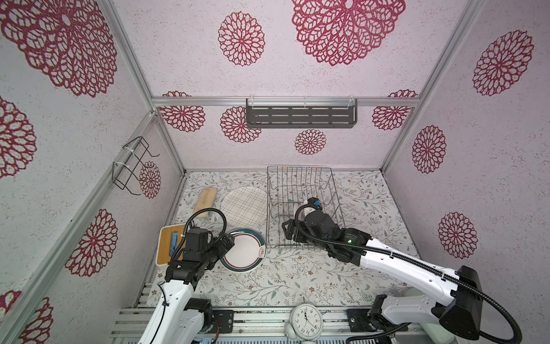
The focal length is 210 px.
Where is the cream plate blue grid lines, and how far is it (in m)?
(243, 206), 1.073 m
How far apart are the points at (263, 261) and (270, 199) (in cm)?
33.5
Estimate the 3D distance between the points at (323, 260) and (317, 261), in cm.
2.7
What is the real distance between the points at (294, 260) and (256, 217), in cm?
27.3
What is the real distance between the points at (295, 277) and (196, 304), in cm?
38.5
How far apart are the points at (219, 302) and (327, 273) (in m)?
0.436
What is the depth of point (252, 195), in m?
1.122
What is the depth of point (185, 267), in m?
0.555
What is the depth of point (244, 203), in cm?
108.7
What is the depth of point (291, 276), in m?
0.863
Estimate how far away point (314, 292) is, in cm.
82.4
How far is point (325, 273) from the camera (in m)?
0.872
